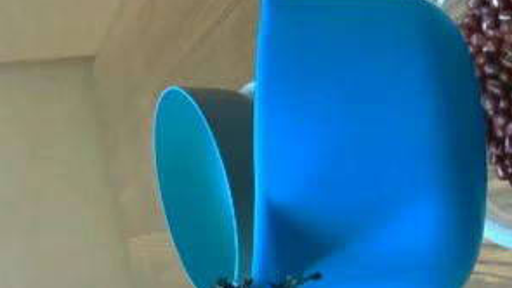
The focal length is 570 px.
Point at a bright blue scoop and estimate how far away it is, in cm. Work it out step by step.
Location: (370, 157)
Edges: (255, 150), (484, 153)
Size in pixels = sqrt((484 - 255)^2 + (153 - 150)^2) = 229 px
Real size: about 4.6 cm
Distance from the camera = focal length * real size / size in pixels = 570 * 4.6 / 229 = 11.4 cm
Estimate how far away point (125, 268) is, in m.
1.150
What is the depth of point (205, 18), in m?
0.613
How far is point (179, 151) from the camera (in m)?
0.493
